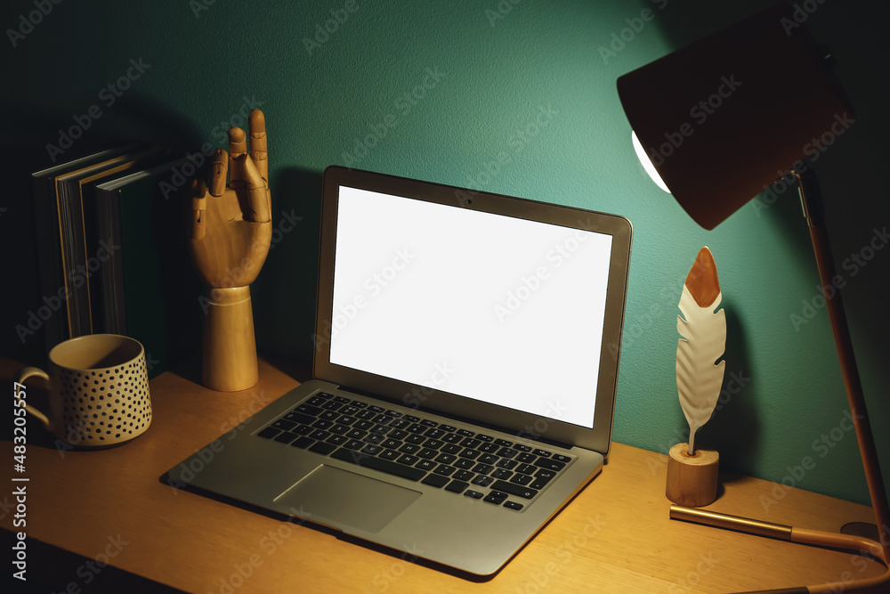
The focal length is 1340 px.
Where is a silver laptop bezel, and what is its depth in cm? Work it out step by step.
Pixel: (457, 401)
Opposite edges: (321, 235), (618, 369)
Span in pixels = √((618 − 321)² + (369 − 235)²) = 326 px
Real span ≈ 30.6 cm
Depth = focal length × real span ÷ span in pixels = 1340 × 30.6 ÷ 326 = 125.8 cm
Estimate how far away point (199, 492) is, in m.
1.185
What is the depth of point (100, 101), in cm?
146.3
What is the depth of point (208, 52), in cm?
139.1
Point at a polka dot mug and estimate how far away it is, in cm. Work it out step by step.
Pixel: (95, 391)
Opposite edges: (19, 402), (147, 386)
Span in pixels = √((147 − 19)² + (402 − 386)²) = 129 px
Real span ≈ 12.0 cm
Depth = focal length × real span ÷ span in pixels = 1340 × 12.0 ÷ 129 = 124.7 cm
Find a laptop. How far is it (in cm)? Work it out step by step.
Pixel: (442, 373)
Opposite edges: (311, 519), (581, 209)
Span in pixels = √((581 − 311)² + (519 − 209)²) = 411 px
Real span ≈ 38.3 cm
Depth = focal length × real span ÷ span in pixels = 1340 × 38.3 ÷ 411 = 124.9 cm
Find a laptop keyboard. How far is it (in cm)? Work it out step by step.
Pixel: (419, 448)
Opposite edges: (278, 419), (553, 477)
Span in pixels = √((553 − 278)² + (477 − 419)²) = 281 px
Real span ≈ 26.0 cm
Depth = focal length × real span ÷ span in pixels = 1340 × 26.0 ÷ 281 = 124.0 cm
